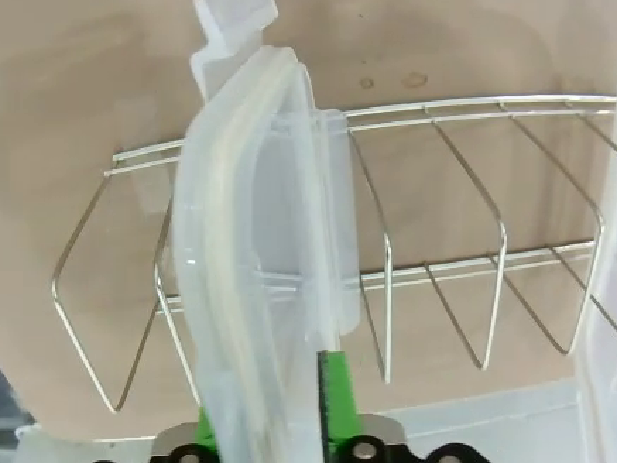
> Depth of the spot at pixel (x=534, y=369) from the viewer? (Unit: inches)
12.6 inches
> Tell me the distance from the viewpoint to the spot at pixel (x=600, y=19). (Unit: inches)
8.1 inches
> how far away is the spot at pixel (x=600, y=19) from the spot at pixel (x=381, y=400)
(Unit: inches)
10.4 inches
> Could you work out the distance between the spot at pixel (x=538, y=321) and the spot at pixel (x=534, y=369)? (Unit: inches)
1.9 inches
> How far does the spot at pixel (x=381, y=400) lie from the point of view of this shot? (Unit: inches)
12.8 inches
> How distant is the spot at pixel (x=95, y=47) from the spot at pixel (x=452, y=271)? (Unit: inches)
8.5 inches
